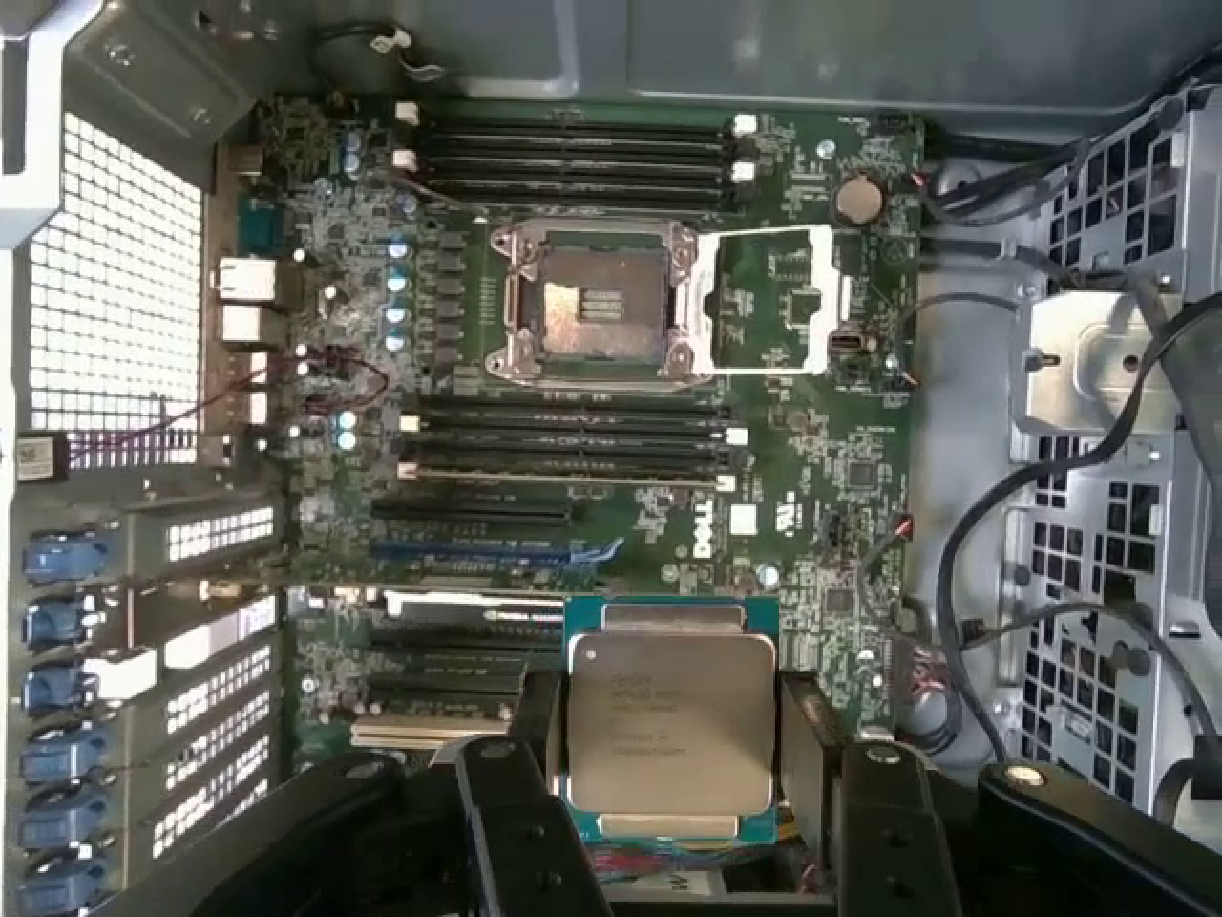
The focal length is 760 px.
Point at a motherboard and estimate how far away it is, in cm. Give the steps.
Location: (596, 333)
Edge pixels: (285, 427), (908, 443)
Span in pixels = √((908 - 285)² + (443 - 427)²) = 623 px
True span ≈ 28.4 cm
Distance from the camera = focal length · true span / span in pixels = 760 · 28.4 / 623 = 34.6 cm
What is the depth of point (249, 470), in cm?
33.6
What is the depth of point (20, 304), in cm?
19.8
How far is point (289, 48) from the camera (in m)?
0.30
